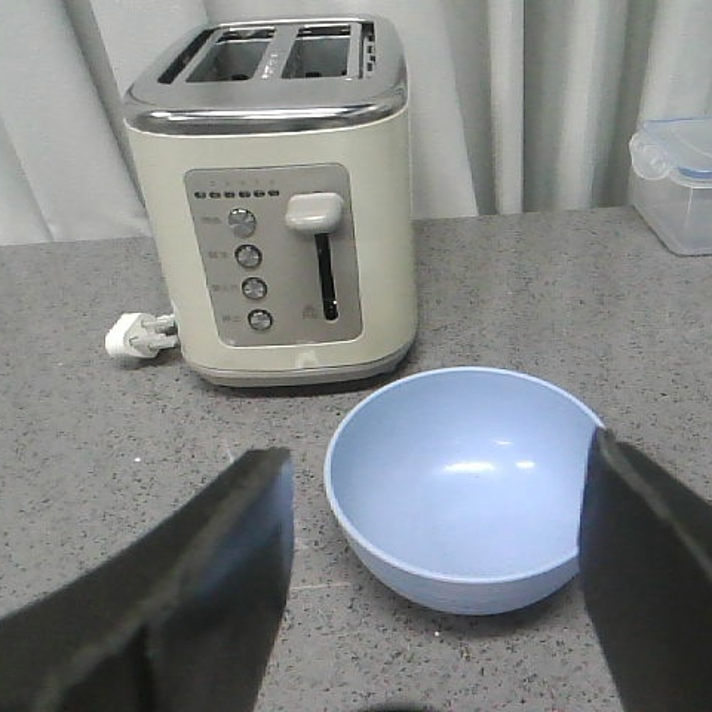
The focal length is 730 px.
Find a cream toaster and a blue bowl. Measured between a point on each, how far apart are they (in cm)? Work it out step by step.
Cream toaster: at (269, 126), depth ≈ 35.8 cm
Blue bowl: at (456, 467), depth ≈ 38.5 cm
Offset across the image ≈ 19.6 cm
Depth offset = 38.5 - 35.8 = 2.7 cm
Total distance = √(offset across the image² + depth offset²) = √(19.6² + 2.7²) = 19.8 cm
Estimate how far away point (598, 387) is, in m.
0.456
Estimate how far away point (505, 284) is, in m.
0.568
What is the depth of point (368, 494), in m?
0.355
